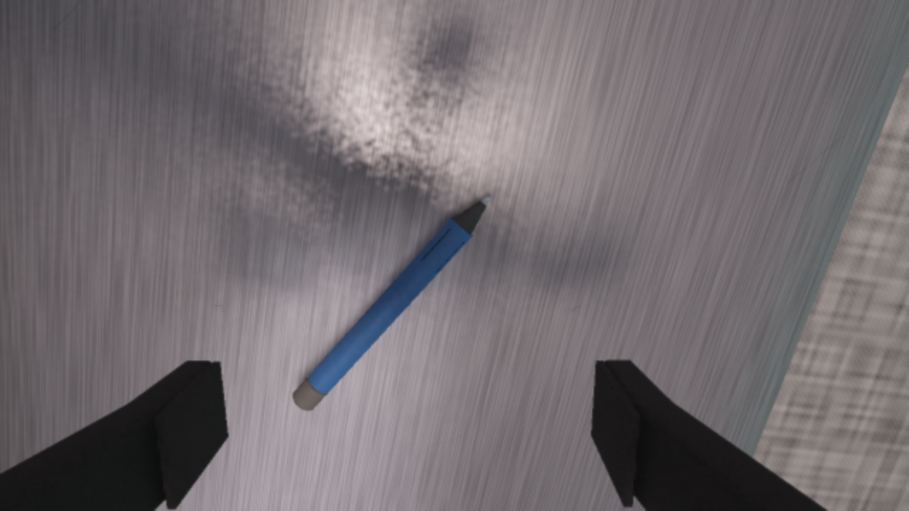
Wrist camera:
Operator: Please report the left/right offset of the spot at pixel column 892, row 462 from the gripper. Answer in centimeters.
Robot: right: 22 centimeters
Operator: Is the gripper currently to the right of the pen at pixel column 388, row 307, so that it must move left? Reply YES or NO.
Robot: YES
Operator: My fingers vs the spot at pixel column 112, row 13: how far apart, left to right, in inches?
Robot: left: 4 inches
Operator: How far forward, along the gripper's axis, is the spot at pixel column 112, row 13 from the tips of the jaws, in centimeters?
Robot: 8 centimeters
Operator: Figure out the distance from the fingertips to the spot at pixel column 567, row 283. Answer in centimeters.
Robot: 11 centimeters
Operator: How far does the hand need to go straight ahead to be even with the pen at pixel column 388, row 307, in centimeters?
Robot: 8 centimeters
